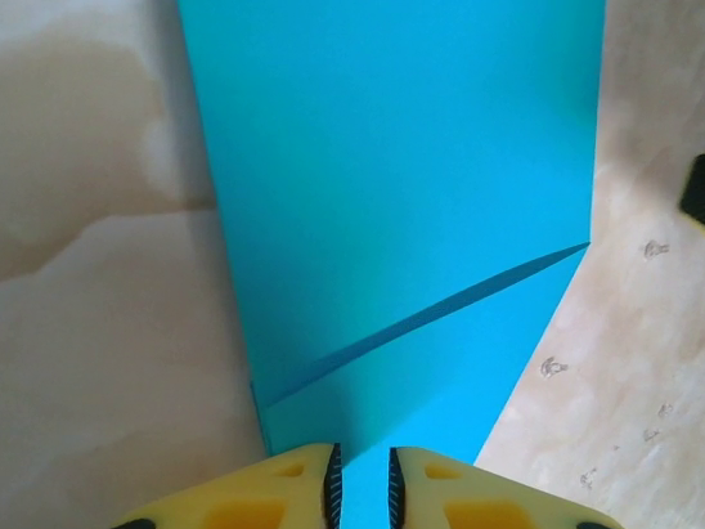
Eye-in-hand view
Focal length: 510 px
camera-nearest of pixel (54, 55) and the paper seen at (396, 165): pixel (54, 55)
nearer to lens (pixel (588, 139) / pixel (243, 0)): pixel (243, 0)
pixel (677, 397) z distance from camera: 18.9 cm
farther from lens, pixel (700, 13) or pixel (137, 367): pixel (700, 13)
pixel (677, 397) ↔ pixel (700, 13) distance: 13.4 cm
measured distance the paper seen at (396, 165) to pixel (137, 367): 5.6 cm
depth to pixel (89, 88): 6.9 cm
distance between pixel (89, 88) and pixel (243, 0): 2.5 cm
